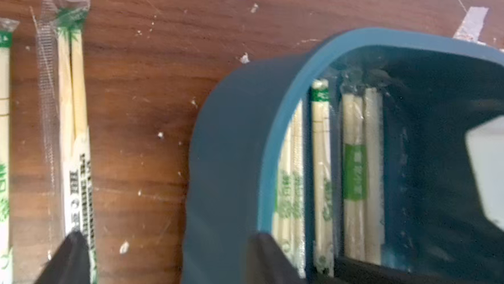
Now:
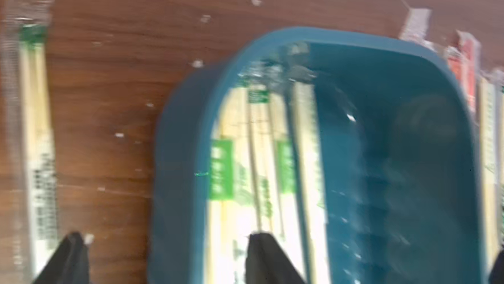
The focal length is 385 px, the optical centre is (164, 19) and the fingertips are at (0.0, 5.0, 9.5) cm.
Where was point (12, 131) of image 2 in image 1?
[46, 128]
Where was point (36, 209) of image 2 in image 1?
[72, 216]
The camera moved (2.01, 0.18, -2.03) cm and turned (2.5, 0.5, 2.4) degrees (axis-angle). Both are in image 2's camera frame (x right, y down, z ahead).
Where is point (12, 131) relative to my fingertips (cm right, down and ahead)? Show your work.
Match in image 1: (46, 128)
Lens distortion: small
Corrected for the turn = (46, 128) rotated by (-2.5, -0.5, -2.4) degrees = (46, 152)
Parallax in x = 46 − 12 = 34 px
Pixels from centre = 46 − 164 = -118 px
Depth = (focal length × move right − pixels from centre × move ahead) / parallax = (385 × 2.01 − (-118) × (-2.03)) / 34 = (773.85 − 239.54) / 34 = 534.31 / 34 = 15.7 cm
Right of the camera ≈ -6.2 cm
Down from the camera ≈ 4.2 cm
Offset = (right, down, depth) − fingertips = (-6.2, 4.2, 15.7) − (0.0, 5.0, 9.5) = (-6.2, -0.8, 6.2) cm
Would closing now pinch that exact spot? no
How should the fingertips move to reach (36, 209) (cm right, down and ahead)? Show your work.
Match in image 1: (72, 216)
Lens distortion: small
Corrected for the turn = (72, 216) rotated by (-2.5, -0.5, -2.4) degrees = (75, 242)
Parallax in x = 75 − 36 = 39 px
Pixels from centre = 75 − 164 = -89 px
Depth = (focal length × move right − pixels from centre × move ahead) / parallax = (385 × 2.01 − (-89) × (-2.03)) / 39 = (773.85 − 180.67) / 39 = 593.18 / 39 = 15.2 cm
Right of the camera ≈ -5.1 cm
Down from the camera ≈ 7.0 cm
Offset = (right, down, depth) − fingertips = (-5.1, 7.0, 15.2) − (0.0, 5.0, 9.5) = (-5.1, 2.0, 5.7) cm
Would closing now pinch that exact spot? no
